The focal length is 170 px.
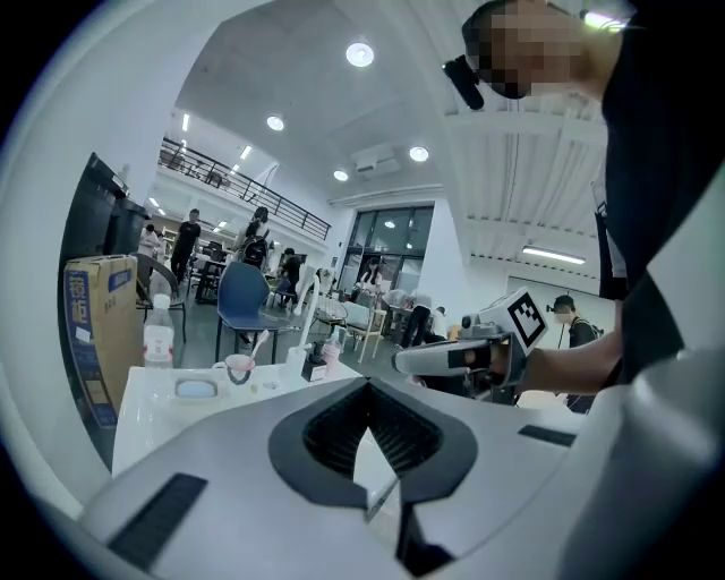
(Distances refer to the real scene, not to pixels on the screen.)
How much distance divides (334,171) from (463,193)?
5.23 m

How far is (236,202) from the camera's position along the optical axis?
4.13 m

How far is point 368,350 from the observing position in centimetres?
259.6

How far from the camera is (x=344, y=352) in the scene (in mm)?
2206

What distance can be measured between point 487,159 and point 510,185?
1.637 ft

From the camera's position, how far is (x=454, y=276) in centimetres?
424.3

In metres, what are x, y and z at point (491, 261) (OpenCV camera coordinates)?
(3.277, -0.770, 3.776)

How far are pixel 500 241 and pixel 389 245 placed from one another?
352.5 cm

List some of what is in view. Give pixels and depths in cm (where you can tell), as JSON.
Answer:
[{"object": "cup", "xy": [239, 366], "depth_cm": 33.4}, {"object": "toothbrush", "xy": [259, 343]}]

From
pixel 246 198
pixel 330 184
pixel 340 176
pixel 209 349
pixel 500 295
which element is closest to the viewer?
pixel 209 349

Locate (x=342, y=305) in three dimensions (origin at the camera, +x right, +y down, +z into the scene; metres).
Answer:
(-0.255, 0.175, 2.064)

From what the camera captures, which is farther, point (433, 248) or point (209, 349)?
point (433, 248)

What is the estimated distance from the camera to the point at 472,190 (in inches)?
75.37

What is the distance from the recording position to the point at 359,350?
244.6 centimetres

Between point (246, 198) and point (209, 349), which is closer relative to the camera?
point (209, 349)

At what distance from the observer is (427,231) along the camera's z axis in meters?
5.11

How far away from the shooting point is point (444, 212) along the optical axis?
458.6 cm

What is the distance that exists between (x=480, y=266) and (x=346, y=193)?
560.2 cm
